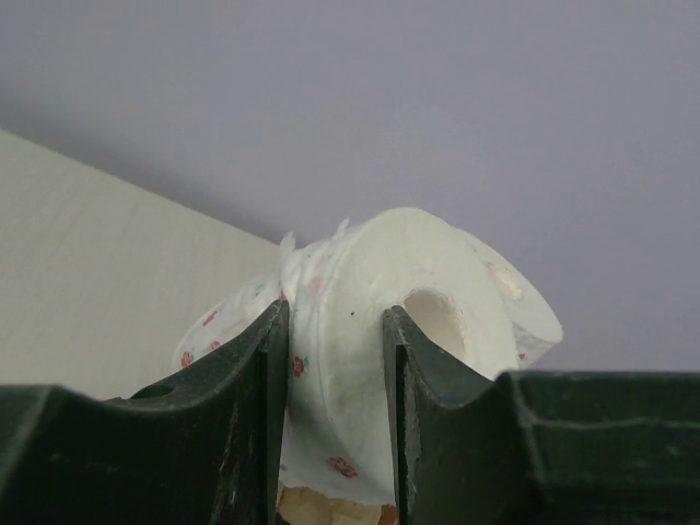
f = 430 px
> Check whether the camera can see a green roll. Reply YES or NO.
NO
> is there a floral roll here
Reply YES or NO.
YES
